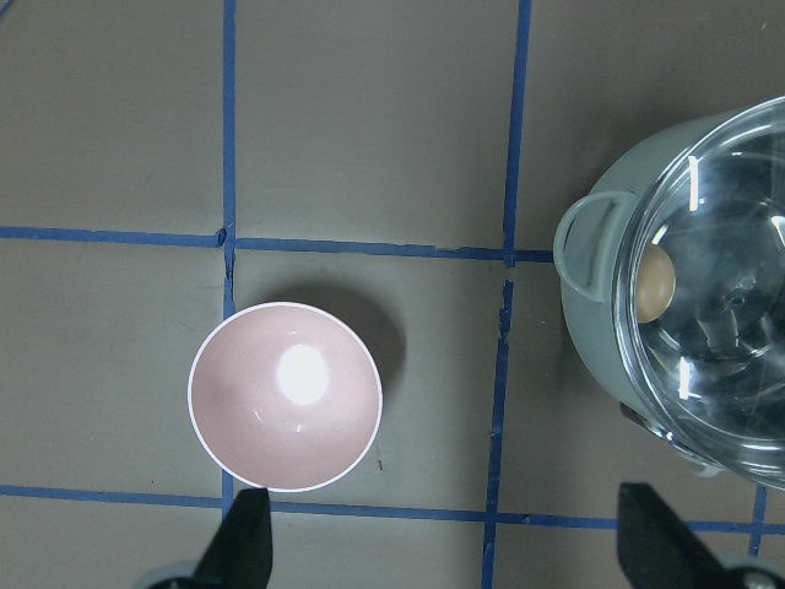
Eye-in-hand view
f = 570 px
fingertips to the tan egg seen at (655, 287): 30.7 cm.
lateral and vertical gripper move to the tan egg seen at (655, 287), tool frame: 17.1 cm to the right, 3.6 cm up.
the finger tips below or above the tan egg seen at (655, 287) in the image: Below.
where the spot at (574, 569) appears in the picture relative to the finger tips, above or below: Below.
